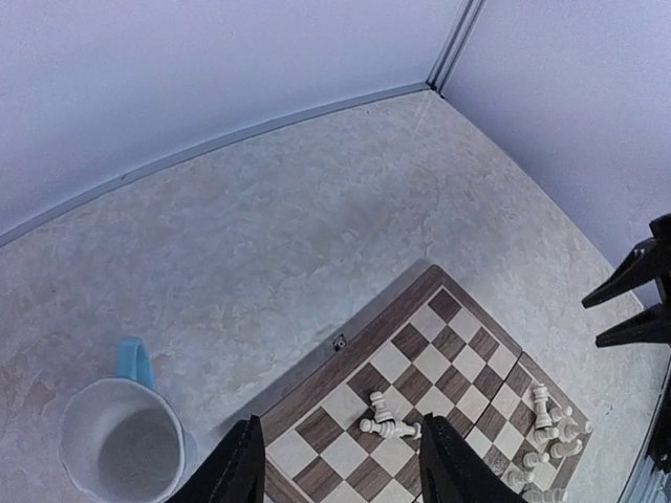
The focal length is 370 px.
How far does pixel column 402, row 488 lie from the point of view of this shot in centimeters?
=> 26.6
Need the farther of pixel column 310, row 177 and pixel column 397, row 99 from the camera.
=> pixel column 397, row 99
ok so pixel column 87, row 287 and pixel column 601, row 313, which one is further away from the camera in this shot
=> pixel column 601, row 313
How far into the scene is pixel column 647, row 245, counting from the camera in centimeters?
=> 21.0
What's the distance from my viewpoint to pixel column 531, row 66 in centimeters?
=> 57.0
